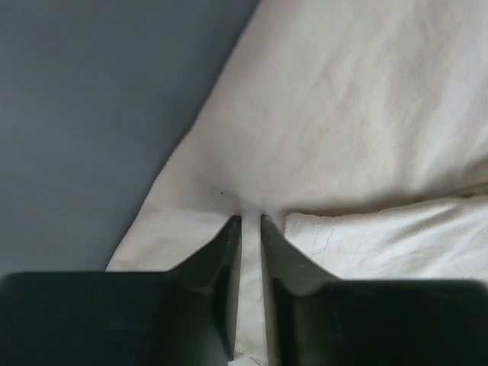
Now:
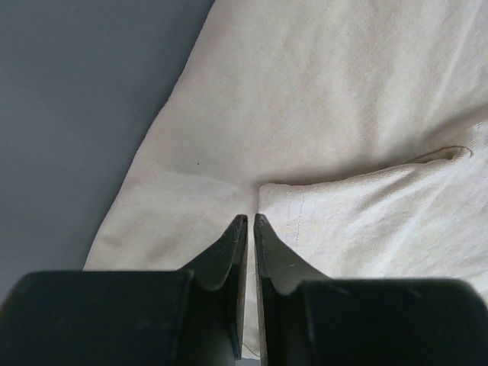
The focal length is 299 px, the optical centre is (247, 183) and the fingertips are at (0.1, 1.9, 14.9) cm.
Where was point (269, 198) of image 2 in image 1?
[295, 228]
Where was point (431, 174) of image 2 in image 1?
[473, 212]
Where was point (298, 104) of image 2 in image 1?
[332, 134]
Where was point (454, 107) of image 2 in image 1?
out of view
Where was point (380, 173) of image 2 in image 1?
[415, 207]
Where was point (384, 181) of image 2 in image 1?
[420, 216]
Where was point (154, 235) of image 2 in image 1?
[171, 260]
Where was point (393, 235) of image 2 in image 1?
[426, 269]
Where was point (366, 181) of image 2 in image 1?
[400, 214]
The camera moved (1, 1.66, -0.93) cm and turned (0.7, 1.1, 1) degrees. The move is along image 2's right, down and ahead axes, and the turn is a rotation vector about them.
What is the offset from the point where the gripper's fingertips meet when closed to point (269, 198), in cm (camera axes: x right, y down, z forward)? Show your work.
Same point in image 1: (295, 228)
Lens distortion: small
With the camera's turn undone = (295, 228) rotated by (-0.7, -1.1, -1) degrees = (290, 231)
Disparity in y = 231 − 198 = 33 px
Pixels from centre = 231 − 183 = 48 px
Depth = (focal length × move down − pixels from centre × move ahead) / disparity = (299 × 1.66 − 48 × (-0.93)) / 33 = (496.34 − (-44.64)) / 33 = 540.98 / 33 = 16.4 cm
Right of the camera = (x − centre x) × depth / focal length = (269 − 247) × 16.4 / 299 = 1.2 cm
Down from the camera = (y − centre y) × depth / focal length = (198 − 183) × 16.4 / 299 = 0.8 cm
From the fingertips = (right, down, depth) − fingertips = (1.2, 0.8, 16.4) − (0.1, 1.9, 14.9) = (1.1, -1.1, 1.5) cm
Is that point where the fingertips would close? no
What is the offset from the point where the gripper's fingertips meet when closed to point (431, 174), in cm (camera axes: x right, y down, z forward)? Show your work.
Same point in image 1: (473, 212)
Lens distortion: small
With the camera's turn undone = (473, 212) rotated by (-0.7, -1.1, -1) degrees = (465, 211)
Disparity in y = 211 − 174 = 37 px
Pixels from centre = 211 − 183 = 28 px
Depth = (focal length × move down − pixels from centre × move ahead) / disparity = (299 × 1.66 − 28 × (-0.93)) / 37 = (496.34 − (-26.04)) / 37 = 522.38 / 37 = 14.1 cm
Right of the camera = (x − centre x) × depth / focal length = (431 − 247) × 14.1 / 299 = 8.7 cm
Down from the camera = (y − centre y) × depth / focal length = (174 − 183) × 14.1 / 299 = -0.4 cm
From the fingertips = (right, down, depth) − fingertips = (8.7, -0.4, 14.1) − (0.1, 1.9, 14.9) = (8.6, -2.3, -0.8) cm
Is that point where the fingertips would close? no
